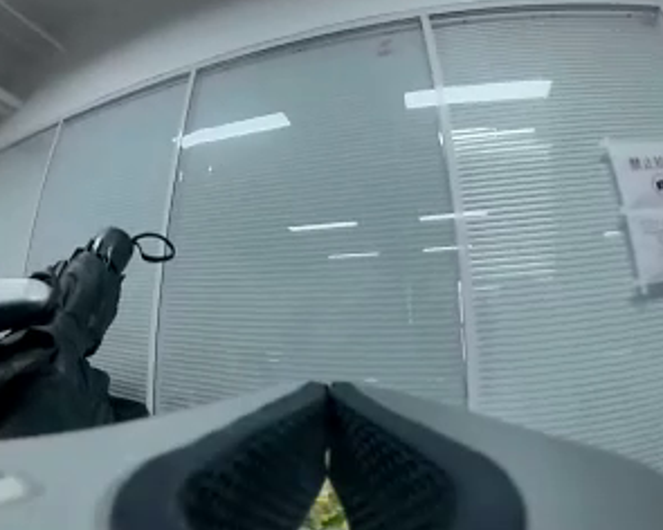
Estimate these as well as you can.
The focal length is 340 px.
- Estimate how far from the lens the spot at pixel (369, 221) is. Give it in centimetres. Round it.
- Roughly 109cm.
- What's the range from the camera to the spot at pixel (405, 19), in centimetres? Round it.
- 119cm, roughly.
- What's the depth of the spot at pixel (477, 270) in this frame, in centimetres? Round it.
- Approximately 98cm.
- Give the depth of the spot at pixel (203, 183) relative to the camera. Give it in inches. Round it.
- I'd estimate 52in.
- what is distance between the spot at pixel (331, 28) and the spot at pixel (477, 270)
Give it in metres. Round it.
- ~1.19m
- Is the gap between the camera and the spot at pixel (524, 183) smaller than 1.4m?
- yes
